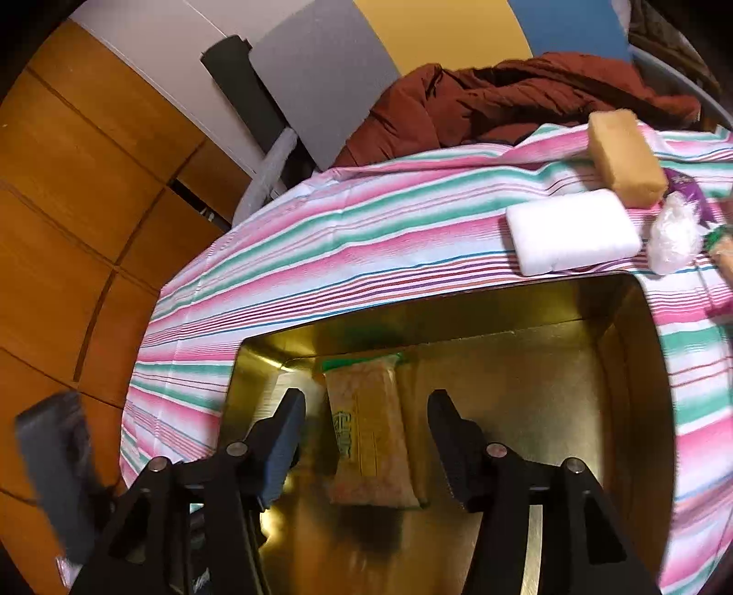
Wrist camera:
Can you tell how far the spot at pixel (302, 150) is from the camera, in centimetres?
79.2cm
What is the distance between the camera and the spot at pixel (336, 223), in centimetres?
29.8cm
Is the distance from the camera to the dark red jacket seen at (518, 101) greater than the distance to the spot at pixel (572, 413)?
yep
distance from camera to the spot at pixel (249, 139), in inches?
39.2in
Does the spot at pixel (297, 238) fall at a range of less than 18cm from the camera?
nope
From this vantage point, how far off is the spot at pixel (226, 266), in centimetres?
41.6cm
